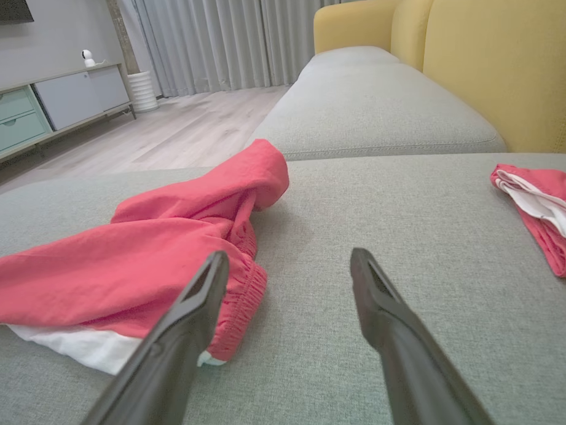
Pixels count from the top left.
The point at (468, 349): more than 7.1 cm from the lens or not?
Yes

